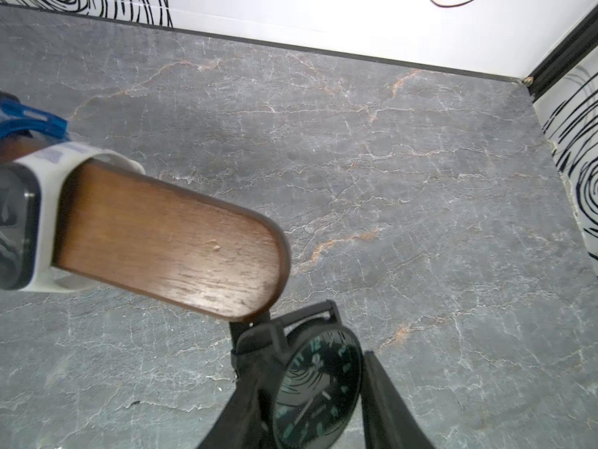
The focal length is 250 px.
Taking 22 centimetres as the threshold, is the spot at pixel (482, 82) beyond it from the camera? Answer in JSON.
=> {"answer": true}
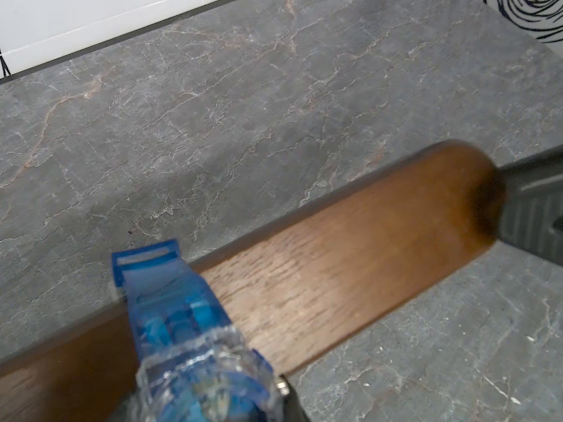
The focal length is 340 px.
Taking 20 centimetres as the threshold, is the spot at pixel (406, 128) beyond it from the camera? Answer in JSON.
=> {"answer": true}
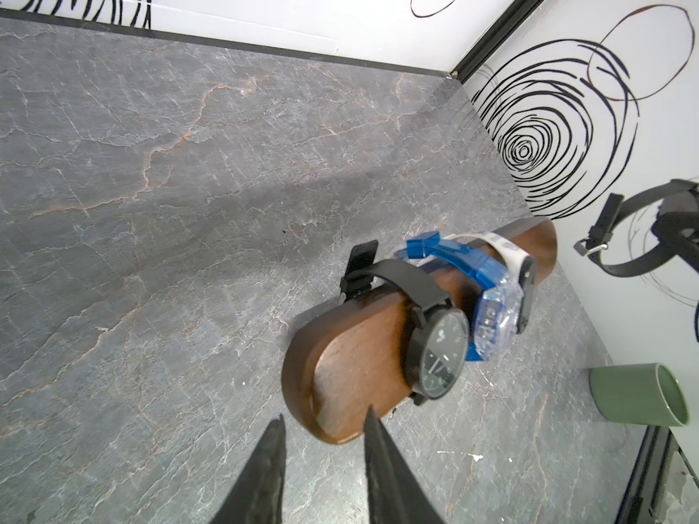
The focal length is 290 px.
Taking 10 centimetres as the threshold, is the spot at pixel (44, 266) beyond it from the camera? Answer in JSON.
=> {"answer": true}
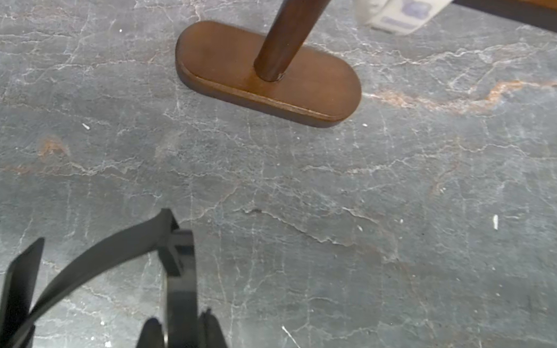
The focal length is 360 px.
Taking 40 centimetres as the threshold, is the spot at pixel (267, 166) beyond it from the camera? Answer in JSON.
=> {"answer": false}
